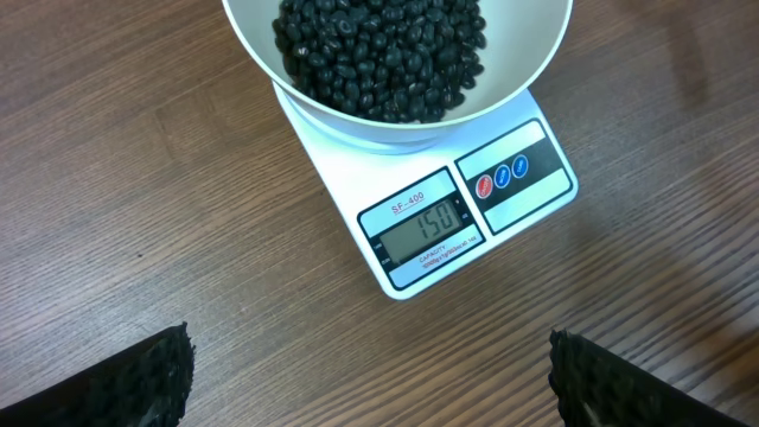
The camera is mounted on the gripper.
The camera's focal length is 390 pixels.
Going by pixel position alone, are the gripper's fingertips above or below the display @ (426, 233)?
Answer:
below
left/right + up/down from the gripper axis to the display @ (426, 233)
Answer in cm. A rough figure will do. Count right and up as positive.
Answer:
3, -5
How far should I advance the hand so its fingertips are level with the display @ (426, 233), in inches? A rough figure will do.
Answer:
6
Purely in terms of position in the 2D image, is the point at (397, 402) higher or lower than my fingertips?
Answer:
lower
